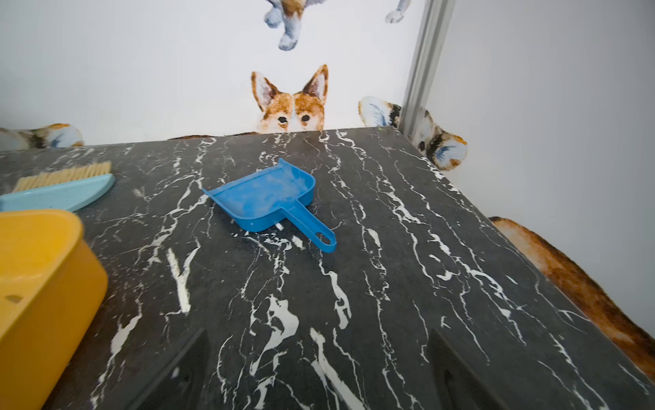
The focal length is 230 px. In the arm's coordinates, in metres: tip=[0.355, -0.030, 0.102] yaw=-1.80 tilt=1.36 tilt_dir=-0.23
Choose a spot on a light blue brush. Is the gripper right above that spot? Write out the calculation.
Light blue brush: at (67, 190)
Going straight down, the gripper lands at: (317, 406)
Offset right in the image ≈ -0.343 m
Offset up in the image ≈ 0.212 m
Image right, in the arm's axes = (cos(yaw), sin(yaw)) = (cos(-1.80), sin(-1.80)) = (-0.227, -0.974)
Image up, in the arm's axes = (-sin(yaw), cos(yaw)) = (0.974, -0.227)
Move = offset right * image right + offset up * image up = -0.343 * (-0.227, -0.974) + 0.212 * (0.974, -0.227) = (0.284, 0.286) m
Goal = tip + move = (0.355, -0.030) + (0.284, 0.286) = (0.639, 0.256) m
Length of the move = sqrt(0.284^2 + 0.286^2) = 0.403 m
Lined up (within 0.02 m)? 0.403 >= 0.02, so no
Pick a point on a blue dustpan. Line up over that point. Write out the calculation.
Blue dustpan: at (271, 195)
Going straight down, the gripper lands at: (317, 406)
Offset right in the image ≈ -0.064 m
Offset up in the image ≈ 0.207 m
Image right, in the arm's axes = (cos(yaw), sin(yaw)) = (cos(-1.80), sin(-1.80)) = (-0.227, -0.974)
Image up, in the arm's axes = (-sin(yaw), cos(yaw)) = (0.974, -0.227)
Move = offset right * image right + offset up * image up = -0.064 * (-0.227, -0.974) + 0.207 * (0.974, -0.227) = (0.216, 0.015) m
Goal = tip + move = (0.355, -0.030) + (0.216, 0.015) = (0.571, -0.015) m
Length of the move = sqrt(0.216^2 + 0.015^2) = 0.217 m
Already lined up (within 0.02 m)? 0.217 >= 0.02, so no
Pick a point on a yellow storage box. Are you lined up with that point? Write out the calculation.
Yellow storage box: at (53, 275)
Going straight down, the gripper lands at: (317, 406)
Offset right in the image ≈ -0.170 m
Offset up in the image ≈ 0.045 m
Image right, in the arm's axes = (cos(yaw), sin(yaw)) = (cos(-1.80), sin(-1.80)) = (-0.227, -0.974)
Image up, in the arm's axes = (-sin(yaw), cos(yaw)) = (0.974, -0.227)
Move = offset right * image right + offset up * image up = -0.170 * (-0.227, -0.974) + 0.045 * (0.974, -0.227) = (0.082, 0.155) m
Goal = tip + move = (0.355, -0.030) + (0.082, 0.155) = (0.437, 0.125) m
Length of the move = sqrt(0.082^2 + 0.155^2) = 0.175 m
Lined up (within 0.02 m)? 0.175 >= 0.02, so no
